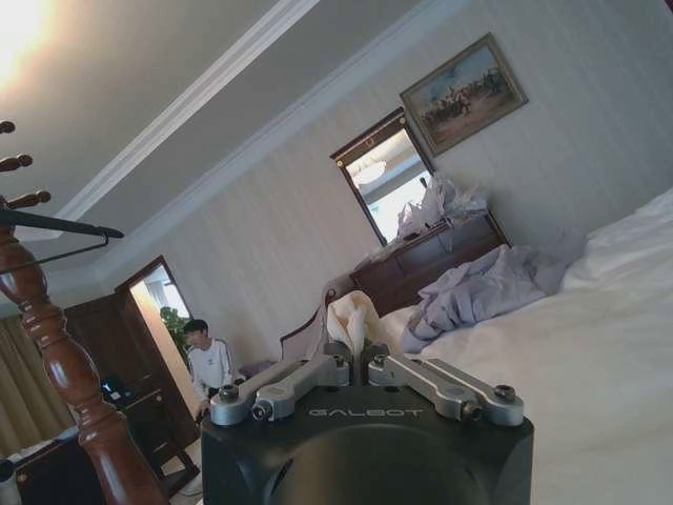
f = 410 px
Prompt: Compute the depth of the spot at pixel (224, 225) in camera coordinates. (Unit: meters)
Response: The spot at pixel (224, 225) sits about 4.314 m away.

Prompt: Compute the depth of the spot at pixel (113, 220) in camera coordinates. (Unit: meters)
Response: The spot at pixel (113, 220) sits about 4.119 m away.

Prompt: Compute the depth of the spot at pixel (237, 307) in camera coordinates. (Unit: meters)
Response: The spot at pixel (237, 307) sits about 4.371 m away.

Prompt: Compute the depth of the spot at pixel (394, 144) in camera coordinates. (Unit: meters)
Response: The spot at pixel (394, 144) sits about 3.496 m away.

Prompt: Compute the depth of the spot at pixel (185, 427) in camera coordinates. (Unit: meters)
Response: The spot at pixel (185, 427) sits about 4.759 m away.

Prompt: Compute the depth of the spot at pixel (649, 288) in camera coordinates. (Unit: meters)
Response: The spot at pixel (649, 288) sits about 0.630 m away.

